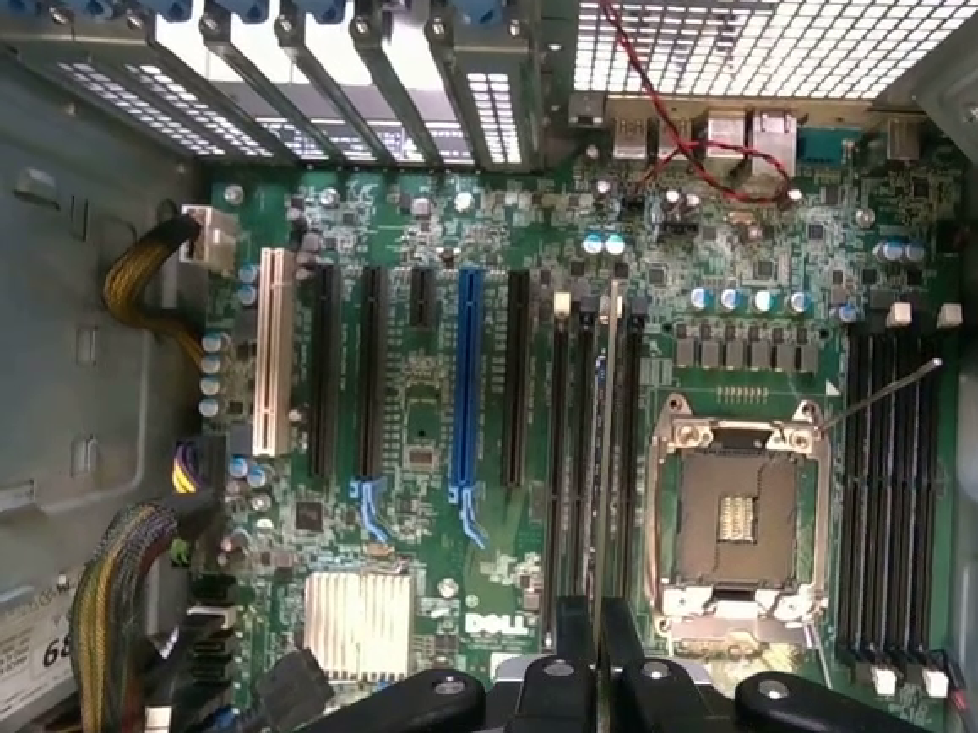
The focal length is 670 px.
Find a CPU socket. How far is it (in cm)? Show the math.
Position in the image: (735, 521)
Opposite edges: (732, 632), (740, 421)
Apparent size = sqrt((740 - 732)^2 + (632 - 421)^2) = 211 px
Real size ≈ 8.7 cm
Distance = focal length * real size / apparent size = 670 * 8.7 / 211 = 27.6 cm
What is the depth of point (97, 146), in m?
0.227
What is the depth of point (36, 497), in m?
0.207
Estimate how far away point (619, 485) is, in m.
0.282
